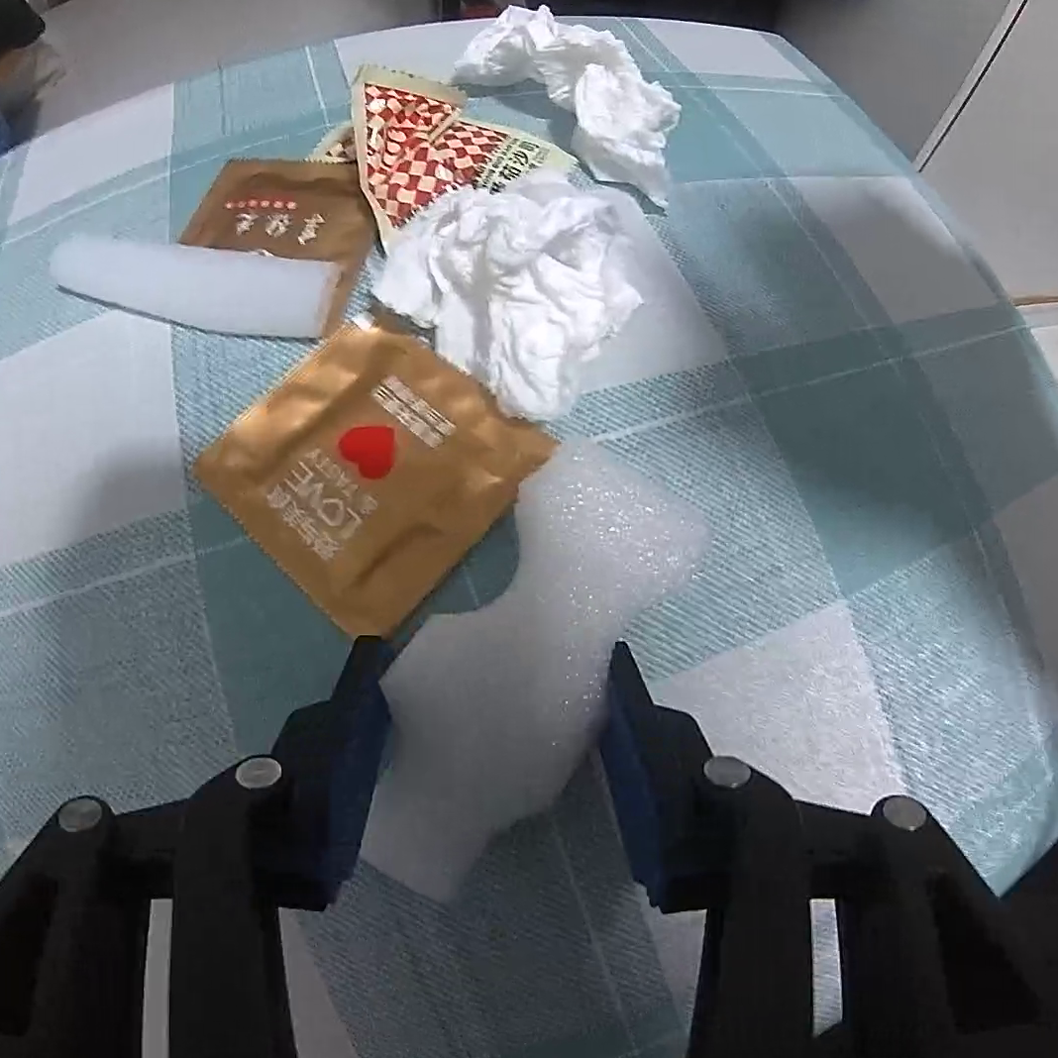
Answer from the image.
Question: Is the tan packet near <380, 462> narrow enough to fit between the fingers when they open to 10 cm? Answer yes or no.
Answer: yes

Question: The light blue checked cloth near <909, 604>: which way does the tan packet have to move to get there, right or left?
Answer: right

